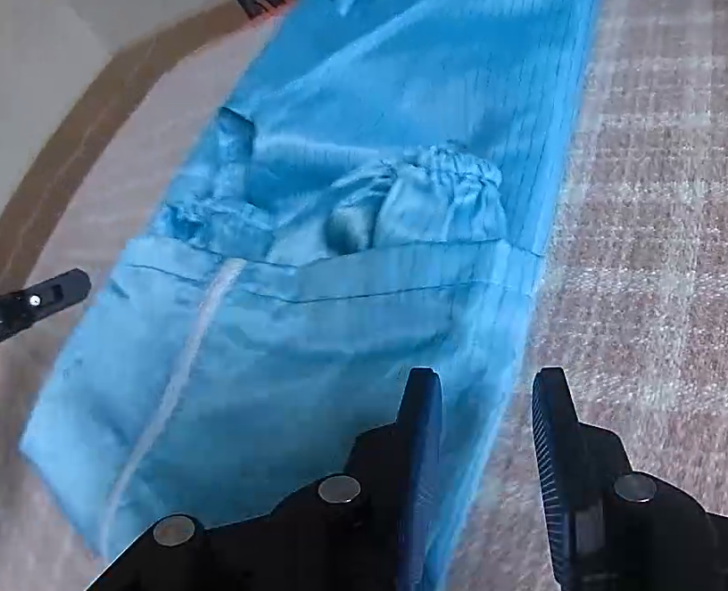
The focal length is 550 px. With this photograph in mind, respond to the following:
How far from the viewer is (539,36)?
236 millimetres

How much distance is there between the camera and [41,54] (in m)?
2.18

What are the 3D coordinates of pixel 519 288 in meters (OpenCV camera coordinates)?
(0.053, -0.002, 0.182)

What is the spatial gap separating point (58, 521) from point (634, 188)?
1.119ft

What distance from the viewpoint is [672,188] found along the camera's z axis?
0.18 metres

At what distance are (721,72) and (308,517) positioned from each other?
237 millimetres

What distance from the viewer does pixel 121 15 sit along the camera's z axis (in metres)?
2.15

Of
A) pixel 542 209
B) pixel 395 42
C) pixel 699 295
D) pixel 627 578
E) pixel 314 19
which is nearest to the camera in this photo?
pixel 627 578

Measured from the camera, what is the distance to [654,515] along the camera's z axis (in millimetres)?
66

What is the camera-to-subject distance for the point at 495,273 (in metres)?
0.18

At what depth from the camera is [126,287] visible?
11.55 inches

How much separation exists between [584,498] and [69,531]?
0.29 meters

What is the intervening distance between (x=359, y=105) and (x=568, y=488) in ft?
0.75

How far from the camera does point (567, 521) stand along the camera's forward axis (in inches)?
2.88

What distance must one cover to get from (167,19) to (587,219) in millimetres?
2382

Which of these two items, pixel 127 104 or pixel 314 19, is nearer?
pixel 314 19

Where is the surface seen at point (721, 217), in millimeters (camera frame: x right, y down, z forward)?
(123, -26, 160)

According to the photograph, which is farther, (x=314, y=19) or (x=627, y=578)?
(x=314, y=19)

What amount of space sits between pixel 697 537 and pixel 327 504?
53mm

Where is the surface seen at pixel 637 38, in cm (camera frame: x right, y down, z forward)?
(13.1, -12.8, 22.5)

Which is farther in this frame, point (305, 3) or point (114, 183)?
point (114, 183)

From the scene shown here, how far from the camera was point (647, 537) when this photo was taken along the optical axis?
0.211 feet

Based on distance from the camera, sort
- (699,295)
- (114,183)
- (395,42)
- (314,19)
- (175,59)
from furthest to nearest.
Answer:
1. (175,59)
2. (114,183)
3. (314,19)
4. (395,42)
5. (699,295)
